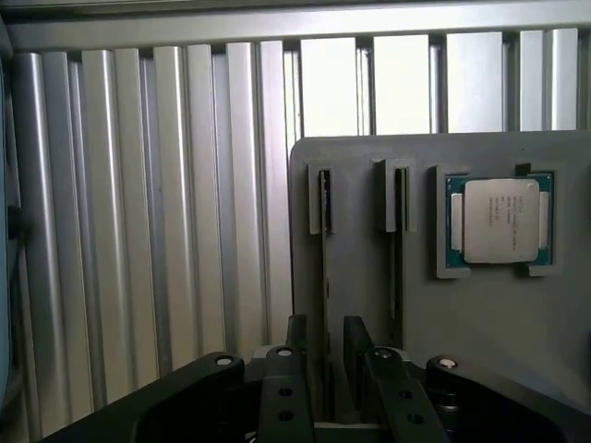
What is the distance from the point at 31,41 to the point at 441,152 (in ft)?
0.776

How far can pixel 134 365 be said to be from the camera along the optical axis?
21.1 cm

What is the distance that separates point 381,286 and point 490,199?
0.231 ft

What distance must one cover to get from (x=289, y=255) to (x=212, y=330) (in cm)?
6.3

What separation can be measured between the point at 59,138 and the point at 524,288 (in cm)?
27.4

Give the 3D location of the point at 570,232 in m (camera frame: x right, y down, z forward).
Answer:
(0.148, 0.003, 0.193)

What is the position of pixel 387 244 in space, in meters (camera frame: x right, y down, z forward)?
(0.050, 0.010, 0.196)

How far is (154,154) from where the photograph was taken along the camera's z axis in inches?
8.18

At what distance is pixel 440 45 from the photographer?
201 millimetres

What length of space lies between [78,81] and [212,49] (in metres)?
0.080

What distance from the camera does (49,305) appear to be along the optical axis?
0.691ft

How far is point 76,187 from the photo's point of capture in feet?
0.682

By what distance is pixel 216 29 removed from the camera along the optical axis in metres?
0.201

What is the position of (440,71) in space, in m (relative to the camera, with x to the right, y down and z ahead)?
(0.082, -0.086, 0.201)

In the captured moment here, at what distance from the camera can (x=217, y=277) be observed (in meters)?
0.208

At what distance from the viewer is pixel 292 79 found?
203mm

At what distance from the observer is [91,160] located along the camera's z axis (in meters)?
0.206

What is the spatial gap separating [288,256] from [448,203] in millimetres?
89
